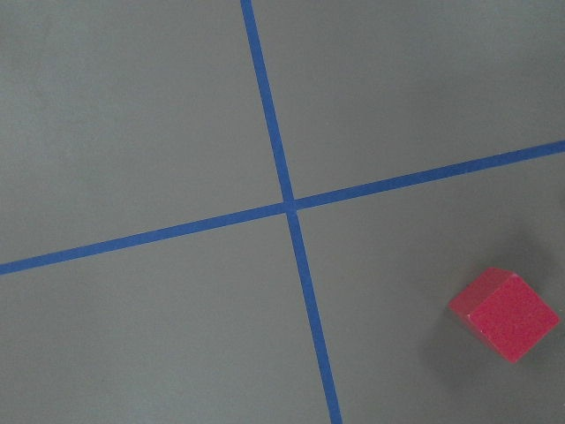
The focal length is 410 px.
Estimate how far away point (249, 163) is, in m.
0.374
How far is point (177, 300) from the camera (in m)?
0.376
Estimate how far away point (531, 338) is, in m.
0.303
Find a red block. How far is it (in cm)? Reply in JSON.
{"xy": [499, 306], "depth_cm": 30.7}
